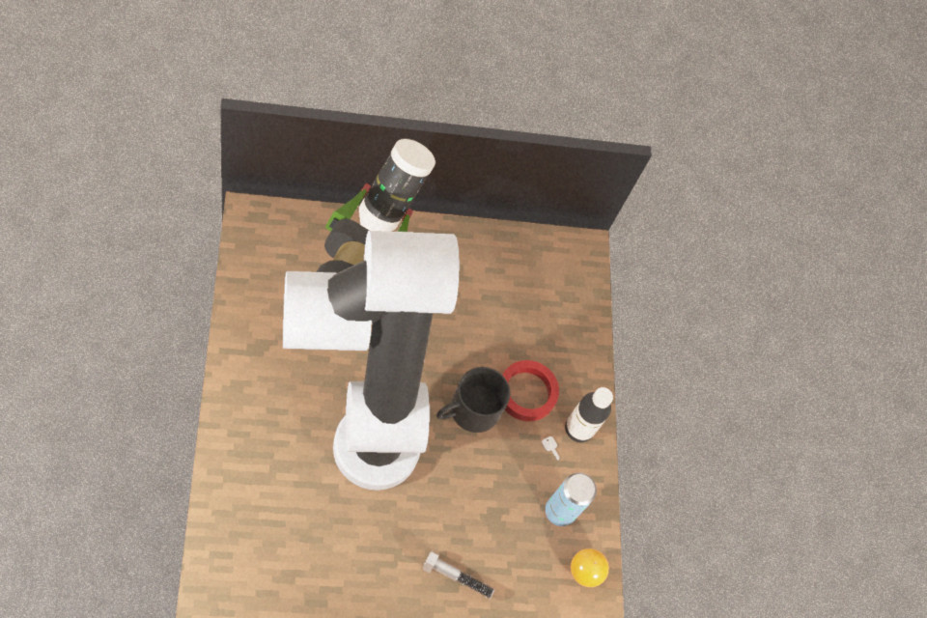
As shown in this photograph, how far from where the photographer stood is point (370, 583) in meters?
1.93

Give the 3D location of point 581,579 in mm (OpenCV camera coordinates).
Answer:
(189, 432, 1946)

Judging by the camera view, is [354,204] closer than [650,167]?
Yes

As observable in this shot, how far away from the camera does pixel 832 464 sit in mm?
3119

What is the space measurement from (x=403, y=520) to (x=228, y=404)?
34.6 centimetres

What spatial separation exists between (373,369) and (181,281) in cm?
139.2

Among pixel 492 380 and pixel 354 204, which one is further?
pixel 492 380

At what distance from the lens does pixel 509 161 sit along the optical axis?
210.9 centimetres

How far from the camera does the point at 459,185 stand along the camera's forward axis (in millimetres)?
2184

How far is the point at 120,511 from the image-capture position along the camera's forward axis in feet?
9.06

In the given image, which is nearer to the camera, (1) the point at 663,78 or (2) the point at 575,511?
(2) the point at 575,511

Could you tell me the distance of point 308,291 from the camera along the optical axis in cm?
167.3

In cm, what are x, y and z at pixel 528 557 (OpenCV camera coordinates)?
(10.6, 40.5, 198.7)

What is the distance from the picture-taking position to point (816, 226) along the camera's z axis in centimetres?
342.6

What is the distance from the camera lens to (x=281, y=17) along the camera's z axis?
3416 mm

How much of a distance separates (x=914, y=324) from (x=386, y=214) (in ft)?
6.40

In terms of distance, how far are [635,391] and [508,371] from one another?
1.08 metres
